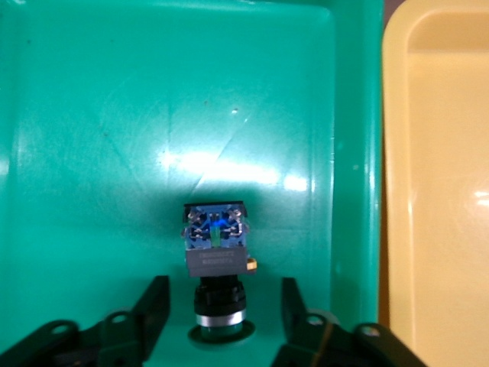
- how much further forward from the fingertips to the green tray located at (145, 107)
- 3.4 cm
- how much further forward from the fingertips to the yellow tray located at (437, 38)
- 4.2 cm
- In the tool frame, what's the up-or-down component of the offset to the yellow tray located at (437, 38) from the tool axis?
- up 15.0 cm
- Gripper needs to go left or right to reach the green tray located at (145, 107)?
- left
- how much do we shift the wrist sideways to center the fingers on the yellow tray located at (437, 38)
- right 13.5 cm
